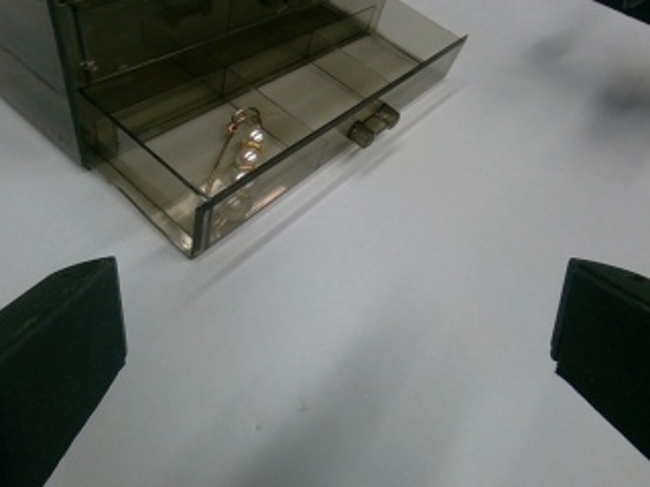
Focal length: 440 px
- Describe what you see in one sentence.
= A see-through, smoky-brown drawer unit sits on a white surface with one drawer pulled open, holding a gold-coloured piece of jewellery with pearl-like beads, while two dark gripper fingers show at the sides.
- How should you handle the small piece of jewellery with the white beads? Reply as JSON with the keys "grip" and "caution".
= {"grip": "pinch it gently with the fingertips from above", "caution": "avoid squeezing hard or bending the thin metal, and keep clear of the drawer walls"}
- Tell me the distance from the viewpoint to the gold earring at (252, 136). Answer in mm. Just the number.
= 221
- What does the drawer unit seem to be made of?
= It seems to be made of tinted, see-through plastic.
